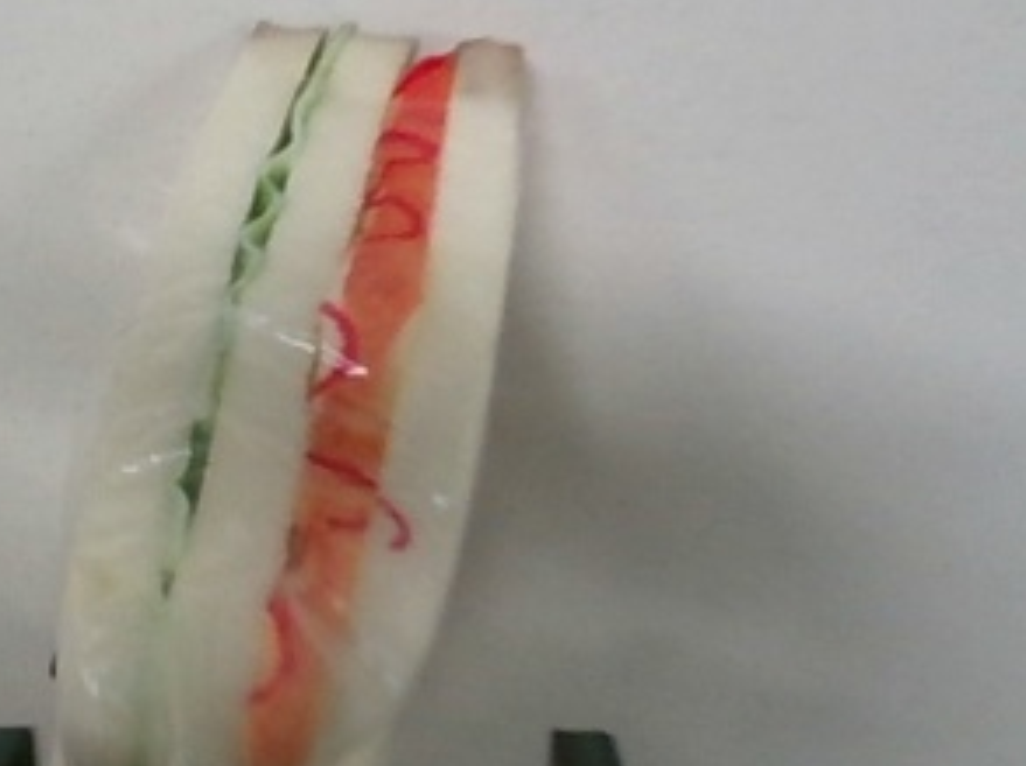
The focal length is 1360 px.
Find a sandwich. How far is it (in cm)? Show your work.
Location: (306, 442)
Edges: (64, 553), (434, 632)
Span in pixels = √((434 - 64)² + (632 - 553)²) = 378 px
Physical span ≈ 4.7 cm
Distance from the camera = focal length · physical span / span in pixels = 1360 · 4.7 / 378 = 16.9 cm
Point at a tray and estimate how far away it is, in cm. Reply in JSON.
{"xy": [1024, 267], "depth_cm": 22.9}
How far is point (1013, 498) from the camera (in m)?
0.239
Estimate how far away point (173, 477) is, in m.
0.169
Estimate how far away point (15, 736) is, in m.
0.152
